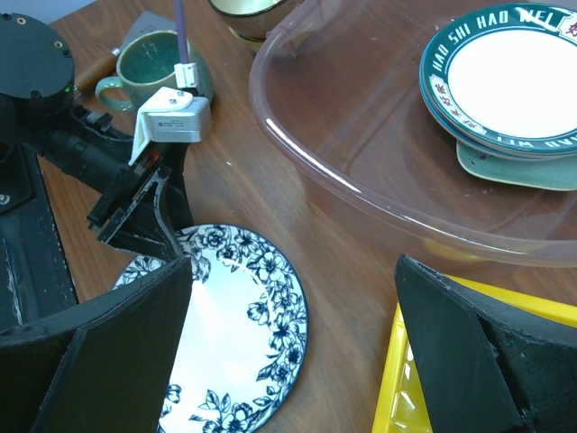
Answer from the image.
Q1. Would a 20 centimetres advance of the TCP along its approach vector fall short of the teal mug? (yes/no)
A1. yes

Q2. I need to know whether the plate located at (241,352) is less than 30 centimetres from the hand's fingertips. (yes/no)
A2. yes

Q3. How far is it from the fingertips to the plastic bin located at (335,96)?
A3. Approximately 37.0 centimetres.

Q4. Is the teal mug on the gripper's right or left side?
A4. For the teal mug, it's left.

